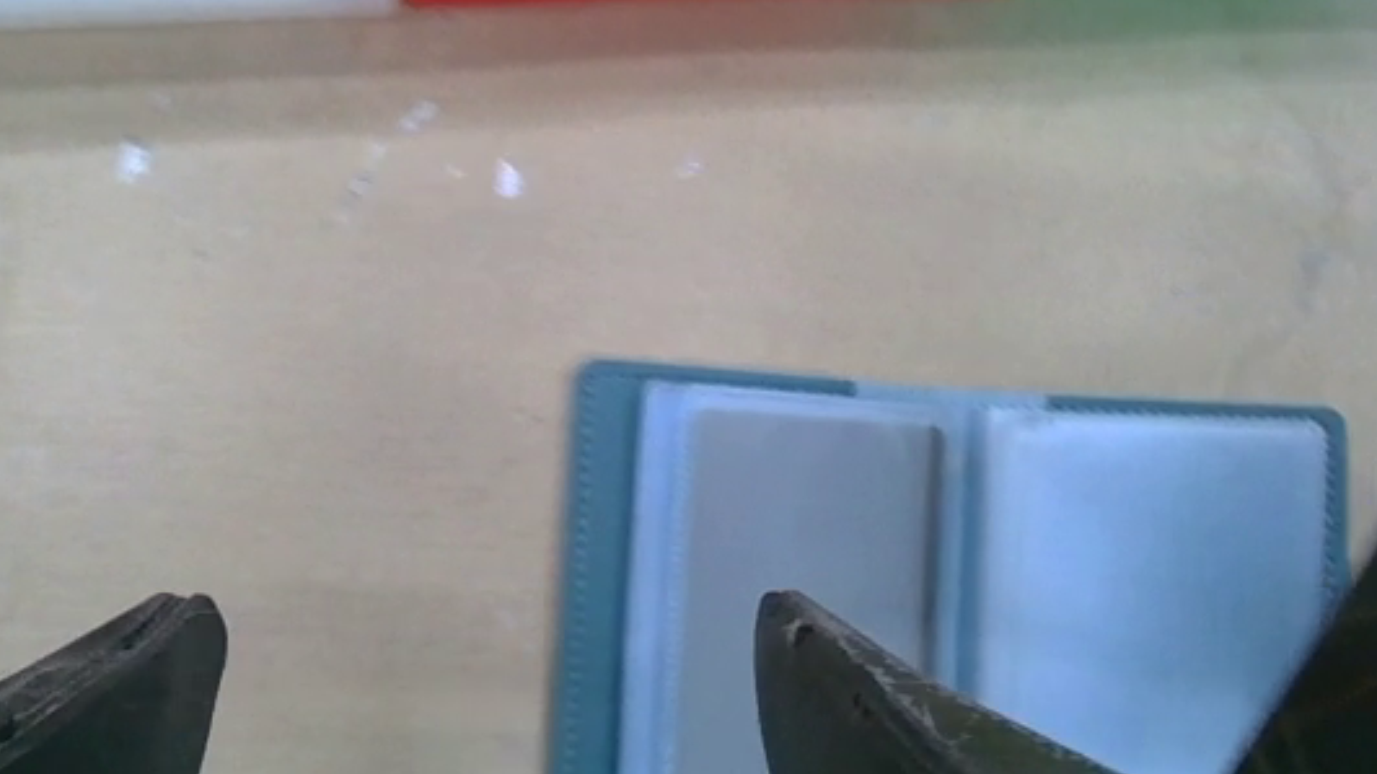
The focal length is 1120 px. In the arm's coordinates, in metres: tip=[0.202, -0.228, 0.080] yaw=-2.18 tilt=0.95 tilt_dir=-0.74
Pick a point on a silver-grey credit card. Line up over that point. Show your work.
Silver-grey credit card: pixel (811, 506)
Going straight down, the gripper lands at: (432, 599)
Error right in the image ≈ 0.076 m
Error up in the image ≈ 0.019 m
Image right, in the arm's axes = (cos(yaw), sin(yaw)) = (cos(-2.18), sin(-2.18)) = (-0.572, -0.820)
Image up, in the arm's axes = (-sin(yaw), cos(yaw)) = (0.820, -0.572)
Move = error right · image right + error up · image up = 0.076 · (-0.572, -0.820) + 0.019 · (0.820, -0.572) = (-0.028, -0.073) m
Target = tip + move = (0.202, -0.228) + (-0.028, -0.073) = (0.174, -0.301) m
Distance to move = √((-0.028)² + (-0.073)²) = 0.078 m
Lined up already (within 0.02 m)? 0.078 ≥ 0.02, so no
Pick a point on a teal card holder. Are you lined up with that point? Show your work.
Teal card holder: pixel (1134, 578)
Going straight down, the gripper lands at: (432, 599)
Error right in the image ≈ 0.141 m
Error up in the image ≈ 0.004 m
Image right, in the arm's axes = (cos(yaw), sin(yaw)) = (cos(-2.18), sin(-2.18)) = (-0.572, -0.820)
Image up, in the arm's axes = (-sin(yaw), cos(yaw)) = (0.820, -0.572)
Move = error right · image right + error up · image up = 0.141 · (-0.572, -0.820) + 0.004 · (0.820, -0.572) = (-0.077, -0.118) m
Target = tip + move = (0.202, -0.228) + (-0.077, -0.118) = (0.125, -0.346) m
Distance to move = √((-0.077)² + (-0.118)²) = 0.141 m
Lined up (within 0.02 m)? 0.141 ≥ 0.02, so no
